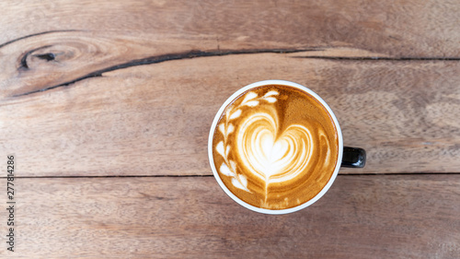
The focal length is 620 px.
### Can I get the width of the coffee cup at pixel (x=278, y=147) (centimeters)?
About 10.0 centimeters, judging by the image.

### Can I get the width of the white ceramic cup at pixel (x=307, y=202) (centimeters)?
About 9.8 centimeters, judging by the image.

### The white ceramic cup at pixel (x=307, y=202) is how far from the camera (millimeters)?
It's 465 millimeters away.

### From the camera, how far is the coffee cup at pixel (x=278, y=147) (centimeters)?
About 47.3 centimeters from the camera.

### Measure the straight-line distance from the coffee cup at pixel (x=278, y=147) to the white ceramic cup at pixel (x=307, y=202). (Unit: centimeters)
About 4.7 centimeters apart.

